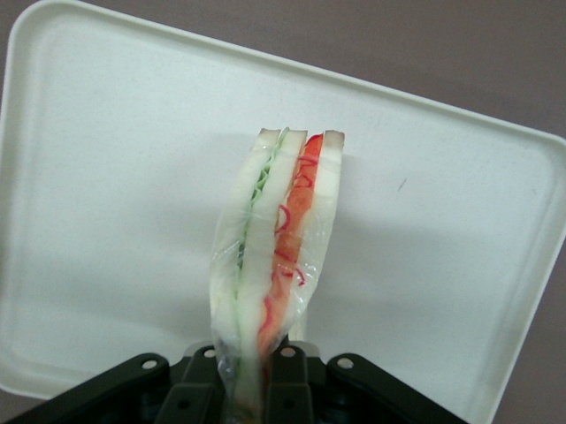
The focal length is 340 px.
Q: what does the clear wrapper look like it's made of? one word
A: Plastic
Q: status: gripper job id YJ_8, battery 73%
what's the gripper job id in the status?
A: The gripper job id is YJ_8.
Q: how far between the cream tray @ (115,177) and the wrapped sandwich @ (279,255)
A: About 151 mm
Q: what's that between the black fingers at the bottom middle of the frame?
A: a wrapped sandwich
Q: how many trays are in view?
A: There is one tray.
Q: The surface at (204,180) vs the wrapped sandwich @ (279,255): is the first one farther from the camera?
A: Yes
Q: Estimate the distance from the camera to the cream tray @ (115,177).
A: About 228 mm
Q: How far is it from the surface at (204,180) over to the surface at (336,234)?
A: About 97 mm
